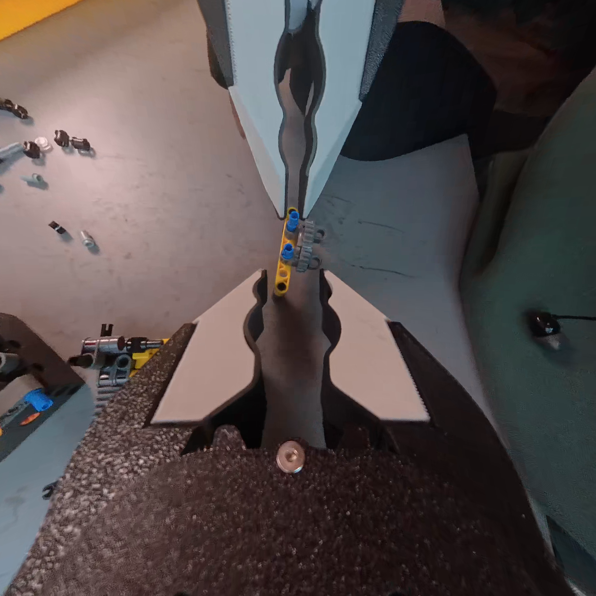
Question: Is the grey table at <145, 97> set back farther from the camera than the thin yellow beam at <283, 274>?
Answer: Yes.

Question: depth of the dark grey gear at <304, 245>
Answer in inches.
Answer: Roughly 5.1 inches.

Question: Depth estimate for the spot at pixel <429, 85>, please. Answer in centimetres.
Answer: The depth is 21.3 centimetres.

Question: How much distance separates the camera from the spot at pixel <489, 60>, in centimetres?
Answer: It's roughly 145.5 centimetres from the lens.

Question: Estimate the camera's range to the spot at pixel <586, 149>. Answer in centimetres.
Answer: It's about 13.1 centimetres away.

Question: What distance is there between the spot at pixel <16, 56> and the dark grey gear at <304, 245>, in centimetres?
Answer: I get 27.5 centimetres.

